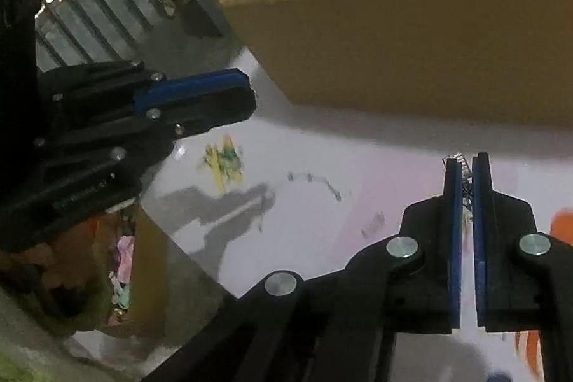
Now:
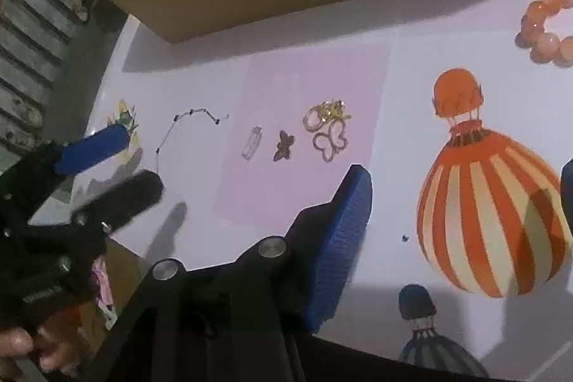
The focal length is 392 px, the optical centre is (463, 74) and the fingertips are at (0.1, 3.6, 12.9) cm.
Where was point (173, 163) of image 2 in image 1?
[281, 217]
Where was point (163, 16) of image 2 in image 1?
[292, 78]
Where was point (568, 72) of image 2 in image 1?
out of view
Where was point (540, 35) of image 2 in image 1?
out of view
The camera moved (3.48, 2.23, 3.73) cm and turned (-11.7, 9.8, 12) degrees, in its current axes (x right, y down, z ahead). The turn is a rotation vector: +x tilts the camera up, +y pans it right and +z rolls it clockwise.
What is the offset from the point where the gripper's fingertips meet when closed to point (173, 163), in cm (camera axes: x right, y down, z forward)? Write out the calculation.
Same point in image 1: (281, 217)
Lens distortion: too large to triangulate
Depth by eye ≈ 18.8 cm
Right of the camera ≈ -17.8 cm
Down from the camera ≈ 5.5 cm
Offset = (right, down, depth) - fingertips = (-17.8, 5.5, 18.8) - (0.1, 3.6, 12.9) = (-17.9, 1.9, 5.9) cm
Between the fingers? no
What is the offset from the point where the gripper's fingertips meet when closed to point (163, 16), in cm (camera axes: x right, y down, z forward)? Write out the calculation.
Same point in image 1: (292, 78)
Lens distortion: too large to triangulate
Depth by eye ≈ 20.6 cm
Right of the camera ≈ -20.3 cm
Down from the camera ≈ -3.9 cm
Offset = (right, down, depth) - fingertips = (-20.3, -3.9, 20.6) - (0.1, 3.6, 12.9) = (-20.4, -7.5, 7.7) cm
Between the fingers? no
